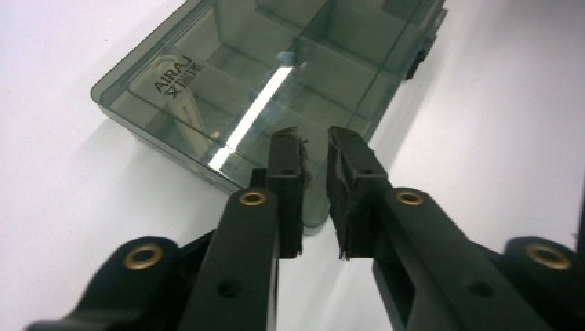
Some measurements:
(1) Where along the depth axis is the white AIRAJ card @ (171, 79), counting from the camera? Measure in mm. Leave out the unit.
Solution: 156
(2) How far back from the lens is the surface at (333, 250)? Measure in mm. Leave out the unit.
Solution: 172
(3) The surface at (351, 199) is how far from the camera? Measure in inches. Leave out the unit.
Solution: 3.3
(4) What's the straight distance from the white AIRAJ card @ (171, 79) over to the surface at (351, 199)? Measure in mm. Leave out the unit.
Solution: 121
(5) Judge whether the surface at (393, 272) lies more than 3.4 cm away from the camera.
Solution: yes
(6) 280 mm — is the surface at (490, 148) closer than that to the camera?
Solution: yes
